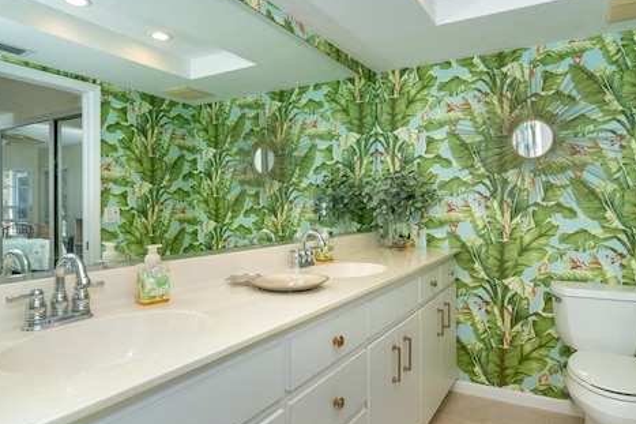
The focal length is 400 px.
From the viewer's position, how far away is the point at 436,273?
213 cm

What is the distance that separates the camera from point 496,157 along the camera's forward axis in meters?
2.37

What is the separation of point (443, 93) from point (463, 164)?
0.48m

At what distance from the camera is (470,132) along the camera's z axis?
245 cm

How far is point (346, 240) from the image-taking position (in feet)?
7.73

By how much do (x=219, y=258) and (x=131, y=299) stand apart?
1.22 feet

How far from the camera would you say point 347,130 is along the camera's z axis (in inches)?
101

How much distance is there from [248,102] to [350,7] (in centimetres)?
68

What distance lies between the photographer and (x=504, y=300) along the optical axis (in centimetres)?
235

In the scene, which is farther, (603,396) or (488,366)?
(488,366)

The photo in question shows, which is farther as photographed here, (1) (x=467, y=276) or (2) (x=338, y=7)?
(1) (x=467, y=276)

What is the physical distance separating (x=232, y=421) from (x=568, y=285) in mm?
1907

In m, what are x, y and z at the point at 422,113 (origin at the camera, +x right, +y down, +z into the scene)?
(0.69, -0.64, 2.62)

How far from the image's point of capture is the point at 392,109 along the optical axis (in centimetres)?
274

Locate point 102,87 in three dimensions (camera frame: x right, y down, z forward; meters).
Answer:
(-0.59, -0.34, 1.15)

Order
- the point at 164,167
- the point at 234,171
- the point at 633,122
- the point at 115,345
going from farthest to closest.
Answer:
the point at 633,122 > the point at 234,171 > the point at 164,167 > the point at 115,345

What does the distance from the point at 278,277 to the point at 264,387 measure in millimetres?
660

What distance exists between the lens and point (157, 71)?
1320 millimetres

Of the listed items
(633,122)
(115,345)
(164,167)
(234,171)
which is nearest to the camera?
(115,345)

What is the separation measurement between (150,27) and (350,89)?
57.7 inches

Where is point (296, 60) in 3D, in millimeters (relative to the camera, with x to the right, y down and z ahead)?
(-104, -758, 2056)

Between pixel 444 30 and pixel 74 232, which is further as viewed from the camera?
pixel 444 30

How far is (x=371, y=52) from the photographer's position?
2.41m
